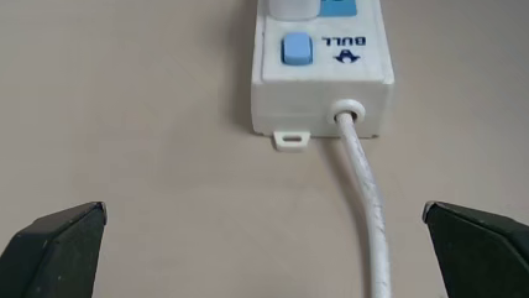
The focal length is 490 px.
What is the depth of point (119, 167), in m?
0.224
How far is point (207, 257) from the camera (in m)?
0.191
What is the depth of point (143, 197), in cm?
21.2
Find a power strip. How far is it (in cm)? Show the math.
Position in the image: (323, 66)
Edges: (256, 23), (382, 23)
Size in the image = 382 - 256 = 126 px
True size ≈ 5.4 cm
Depth = focal length * true size / size in the image = 490 * 5.4 / 126 = 21.0 cm
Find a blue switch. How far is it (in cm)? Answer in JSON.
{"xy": [296, 46], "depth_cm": 20.1}
